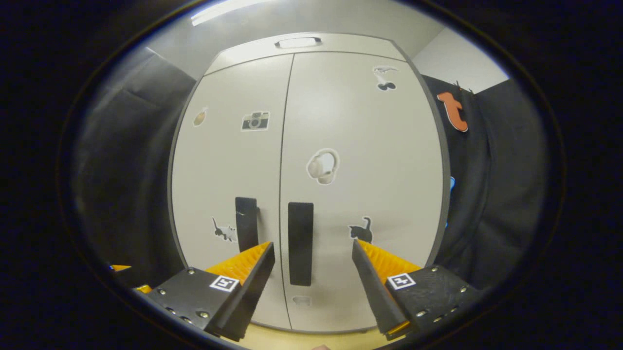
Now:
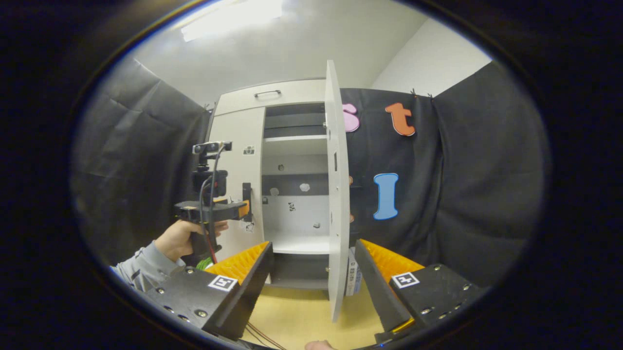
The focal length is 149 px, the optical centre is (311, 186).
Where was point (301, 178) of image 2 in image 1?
hidden
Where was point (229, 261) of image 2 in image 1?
on the gripper
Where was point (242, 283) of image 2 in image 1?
on the gripper
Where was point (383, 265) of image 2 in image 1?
on the gripper
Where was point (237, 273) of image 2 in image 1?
on the gripper
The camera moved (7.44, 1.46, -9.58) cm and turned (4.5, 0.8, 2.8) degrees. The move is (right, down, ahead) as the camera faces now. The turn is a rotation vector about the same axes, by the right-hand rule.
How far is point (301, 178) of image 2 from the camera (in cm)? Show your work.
Same point in image 1: hidden, so can't triangulate
Estimated depth ≈ 65.2 cm
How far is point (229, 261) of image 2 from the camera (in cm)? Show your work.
Same point in image 1: it moves with the camera, so can't triangulate
Estimated depth ≈ 9.0 cm
